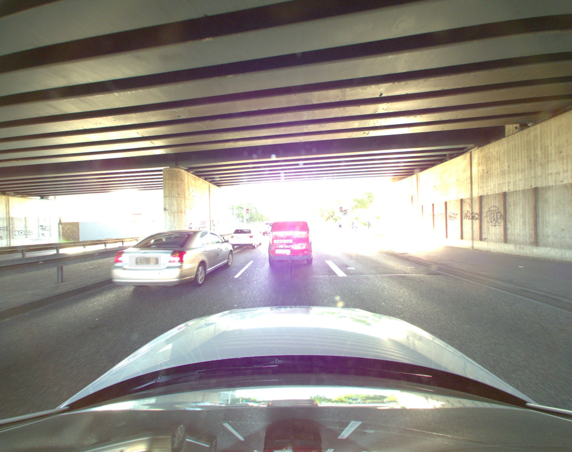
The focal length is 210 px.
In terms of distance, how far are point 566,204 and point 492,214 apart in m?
2.46

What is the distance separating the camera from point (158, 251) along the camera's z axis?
4651mm

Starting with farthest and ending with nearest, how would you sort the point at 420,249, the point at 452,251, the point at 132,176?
the point at 132,176, the point at 420,249, the point at 452,251

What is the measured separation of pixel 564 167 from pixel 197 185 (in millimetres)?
16794

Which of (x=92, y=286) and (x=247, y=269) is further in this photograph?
(x=247, y=269)

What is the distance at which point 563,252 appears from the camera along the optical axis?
22.0ft

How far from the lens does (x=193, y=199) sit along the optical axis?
13878 millimetres

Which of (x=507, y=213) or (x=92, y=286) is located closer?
(x=92, y=286)

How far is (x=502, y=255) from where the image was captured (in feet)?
26.5

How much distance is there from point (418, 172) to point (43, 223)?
3542 centimetres

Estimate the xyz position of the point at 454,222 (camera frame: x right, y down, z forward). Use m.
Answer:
(8.59, -0.13, 11.16)

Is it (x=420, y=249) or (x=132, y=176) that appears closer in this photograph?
(x=420, y=249)

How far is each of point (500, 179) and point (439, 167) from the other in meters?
3.88

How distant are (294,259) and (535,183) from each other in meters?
8.80

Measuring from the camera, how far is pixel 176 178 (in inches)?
484

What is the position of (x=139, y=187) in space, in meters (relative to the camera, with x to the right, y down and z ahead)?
(-14.21, -3.45, 20.22)

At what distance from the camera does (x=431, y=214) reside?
12971 millimetres

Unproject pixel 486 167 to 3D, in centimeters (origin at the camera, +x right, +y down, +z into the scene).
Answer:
(852, -243, 928)

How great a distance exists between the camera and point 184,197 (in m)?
12.7

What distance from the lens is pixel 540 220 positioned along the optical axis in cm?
733

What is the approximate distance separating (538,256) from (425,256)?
332 cm

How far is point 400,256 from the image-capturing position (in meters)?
9.55

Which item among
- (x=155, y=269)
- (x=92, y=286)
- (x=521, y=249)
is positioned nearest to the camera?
(x=155, y=269)
